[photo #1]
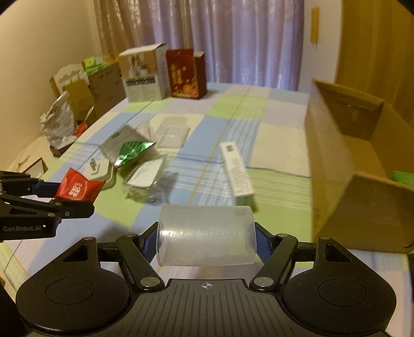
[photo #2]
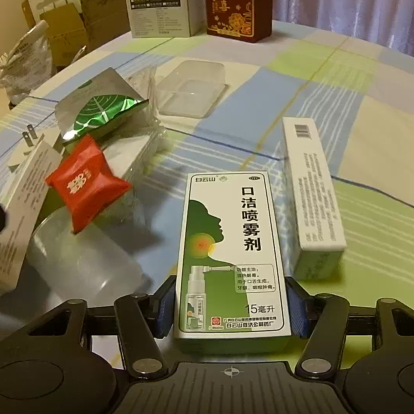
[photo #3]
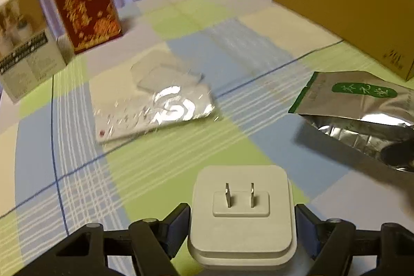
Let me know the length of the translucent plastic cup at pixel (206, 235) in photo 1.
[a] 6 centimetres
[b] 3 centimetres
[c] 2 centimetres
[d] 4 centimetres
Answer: a
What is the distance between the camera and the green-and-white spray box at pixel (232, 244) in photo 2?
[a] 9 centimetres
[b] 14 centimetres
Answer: b
